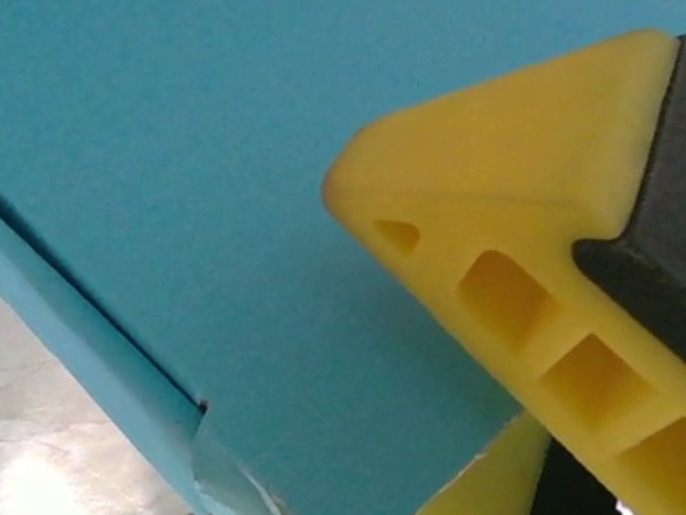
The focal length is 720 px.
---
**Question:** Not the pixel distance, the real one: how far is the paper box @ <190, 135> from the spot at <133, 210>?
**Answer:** approx. 2.1 cm

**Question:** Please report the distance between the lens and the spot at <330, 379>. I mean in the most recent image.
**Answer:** approx. 9.8 cm

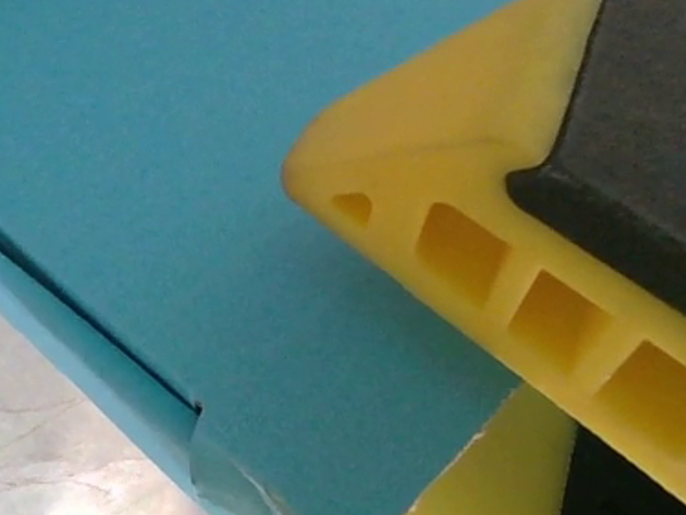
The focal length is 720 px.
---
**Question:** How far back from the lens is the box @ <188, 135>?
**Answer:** approx. 13.2 cm

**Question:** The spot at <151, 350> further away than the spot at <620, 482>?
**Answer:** nope

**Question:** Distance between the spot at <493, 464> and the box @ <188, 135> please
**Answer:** approx. 8.1 cm

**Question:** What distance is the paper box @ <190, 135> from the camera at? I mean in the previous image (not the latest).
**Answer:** approx. 13.0 cm

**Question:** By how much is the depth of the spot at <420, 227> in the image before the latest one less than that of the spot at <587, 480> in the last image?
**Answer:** 5.1 cm

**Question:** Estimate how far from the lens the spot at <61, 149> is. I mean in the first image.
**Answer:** approx. 12.5 cm

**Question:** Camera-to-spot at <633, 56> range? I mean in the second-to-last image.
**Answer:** approx. 7.6 cm

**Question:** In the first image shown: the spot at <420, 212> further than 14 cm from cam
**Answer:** nope

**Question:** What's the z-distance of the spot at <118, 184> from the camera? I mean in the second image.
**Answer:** approx. 12.4 cm

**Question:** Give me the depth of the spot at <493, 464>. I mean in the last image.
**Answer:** approx. 12.7 cm

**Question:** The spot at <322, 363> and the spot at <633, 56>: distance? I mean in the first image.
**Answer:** approx. 5.3 cm

